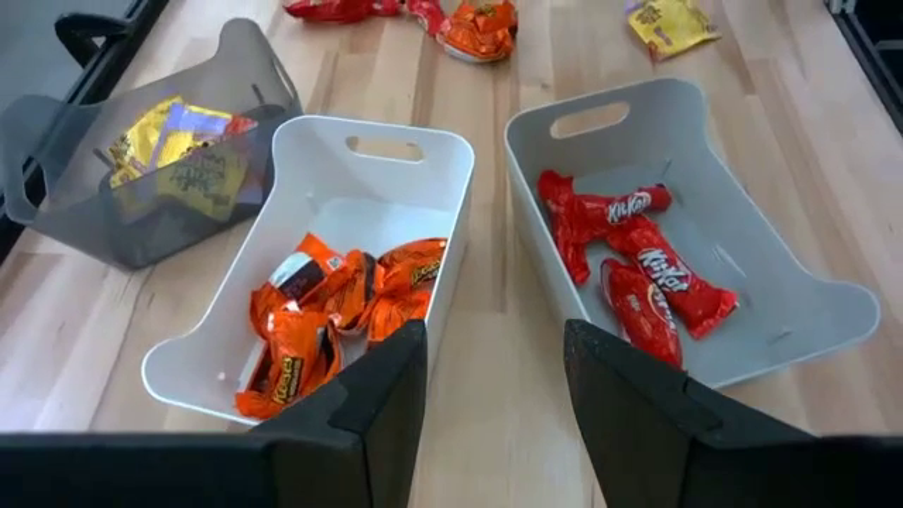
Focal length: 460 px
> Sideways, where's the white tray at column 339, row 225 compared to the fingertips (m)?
0.101 m left
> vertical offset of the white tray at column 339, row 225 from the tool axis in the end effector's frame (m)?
0.041 m down
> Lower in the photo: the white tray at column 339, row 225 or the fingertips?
The fingertips
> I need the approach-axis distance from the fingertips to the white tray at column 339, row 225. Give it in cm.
Approx. 24.5 cm
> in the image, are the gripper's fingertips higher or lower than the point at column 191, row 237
Lower
